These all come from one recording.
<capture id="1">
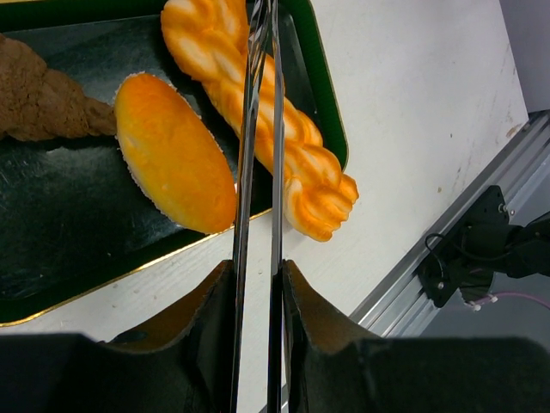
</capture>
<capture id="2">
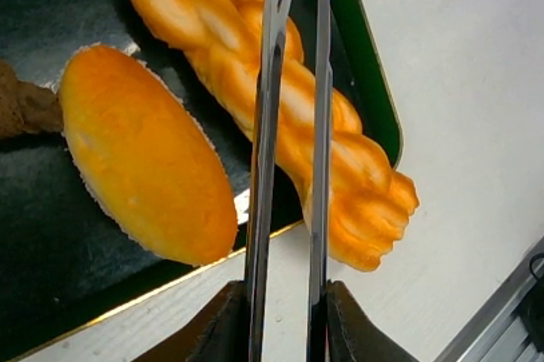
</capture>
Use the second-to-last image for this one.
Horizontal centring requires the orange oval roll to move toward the right.
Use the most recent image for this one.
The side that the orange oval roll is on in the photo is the left.
